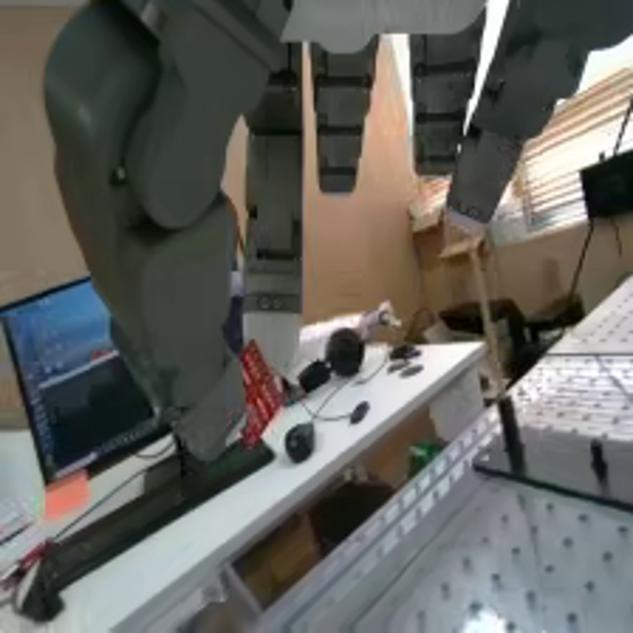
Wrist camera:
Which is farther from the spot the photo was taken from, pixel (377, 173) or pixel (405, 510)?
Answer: pixel (377, 173)
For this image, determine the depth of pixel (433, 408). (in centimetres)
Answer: 90.1
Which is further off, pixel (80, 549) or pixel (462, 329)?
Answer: pixel (462, 329)
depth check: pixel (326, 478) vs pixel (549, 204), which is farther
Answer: pixel (549, 204)
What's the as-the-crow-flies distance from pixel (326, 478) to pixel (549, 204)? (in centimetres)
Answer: 279.9
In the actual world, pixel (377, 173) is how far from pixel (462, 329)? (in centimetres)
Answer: 137.6
